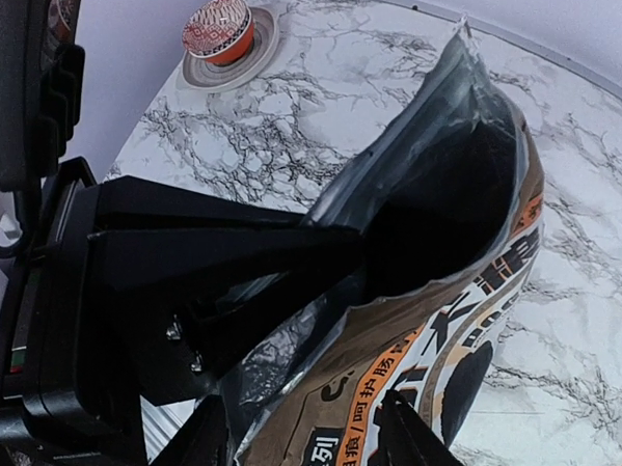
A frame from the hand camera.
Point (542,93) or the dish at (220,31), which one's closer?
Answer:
Point (542,93).
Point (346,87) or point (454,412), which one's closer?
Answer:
Point (454,412).
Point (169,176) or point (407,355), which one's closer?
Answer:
Point (407,355).
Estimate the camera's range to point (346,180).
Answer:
10.5 cm.
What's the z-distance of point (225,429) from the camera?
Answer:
9.2 cm.
